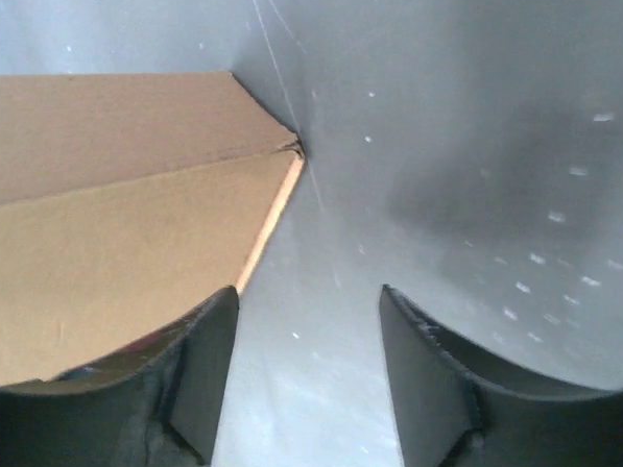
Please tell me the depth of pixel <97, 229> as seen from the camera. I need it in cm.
Approximately 13.0 cm.
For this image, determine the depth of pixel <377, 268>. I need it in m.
Approximately 0.179 m.
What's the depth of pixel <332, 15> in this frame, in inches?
Approximately 6.2 in.
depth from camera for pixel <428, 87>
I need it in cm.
Approximately 14.0 cm.
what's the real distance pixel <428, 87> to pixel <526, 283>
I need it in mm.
Approximately 75 mm.
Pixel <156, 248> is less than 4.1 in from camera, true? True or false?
False.
